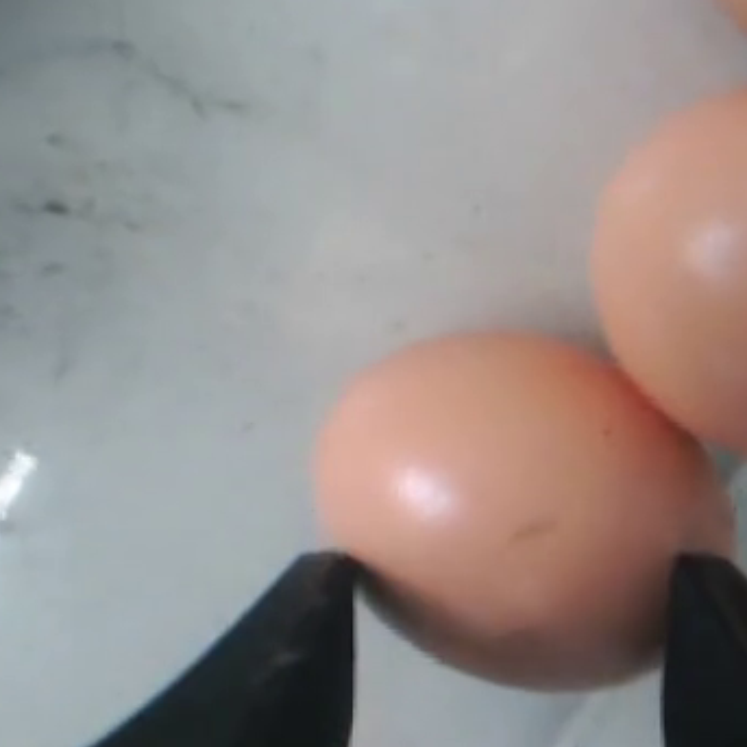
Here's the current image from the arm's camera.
Operator question: how far should I jog the arm left/right and up/down to center on the held egg at (508, 499)? -> 0.1 cm left and 1.7 cm up, then it's aligned.
If I'm looking through this camera, how far away is the held egg at (508, 499)? -> I'd estimate 11.3 cm.
